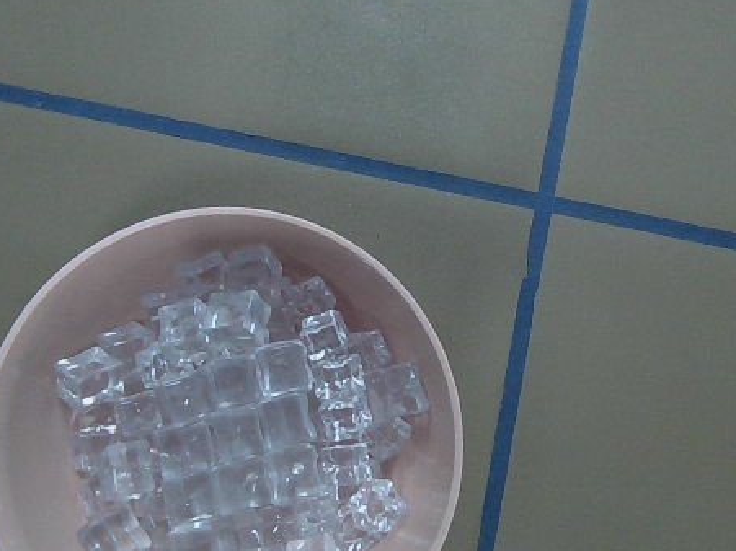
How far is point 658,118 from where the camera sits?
448 mm

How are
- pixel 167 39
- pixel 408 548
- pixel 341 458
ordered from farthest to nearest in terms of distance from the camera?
1. pixel 167 39
2. pixel 341 458
3. pixel 408 548

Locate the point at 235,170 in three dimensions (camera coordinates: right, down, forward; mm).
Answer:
(-74, -59, 427)

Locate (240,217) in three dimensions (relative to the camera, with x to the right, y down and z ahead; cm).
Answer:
(-5.6, -2.5, 33.3)

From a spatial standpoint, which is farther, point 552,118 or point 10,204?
point 552,118

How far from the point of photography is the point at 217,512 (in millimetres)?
346

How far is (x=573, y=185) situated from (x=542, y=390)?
0.119m

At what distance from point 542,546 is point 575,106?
0.250 meters

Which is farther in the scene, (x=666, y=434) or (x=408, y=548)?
(x=666, y=434)

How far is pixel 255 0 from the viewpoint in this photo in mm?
443

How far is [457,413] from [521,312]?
12.4cm

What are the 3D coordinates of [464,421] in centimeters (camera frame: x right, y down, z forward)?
(5.3, 8.1, 41.4)

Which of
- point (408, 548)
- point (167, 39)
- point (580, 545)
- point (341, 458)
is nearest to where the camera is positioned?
point (408, 548)

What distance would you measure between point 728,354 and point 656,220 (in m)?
0.086

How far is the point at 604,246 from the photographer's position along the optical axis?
435 millimetres

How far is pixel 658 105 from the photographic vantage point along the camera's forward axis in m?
0.450

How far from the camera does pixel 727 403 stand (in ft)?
1.400

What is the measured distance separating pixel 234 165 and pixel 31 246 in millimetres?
120

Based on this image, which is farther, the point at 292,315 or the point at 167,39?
the point at 167,39

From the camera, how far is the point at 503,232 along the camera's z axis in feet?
1.417

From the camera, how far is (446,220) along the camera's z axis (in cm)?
43.1

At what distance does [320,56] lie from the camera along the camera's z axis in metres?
0.440

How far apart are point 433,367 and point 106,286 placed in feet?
0.505
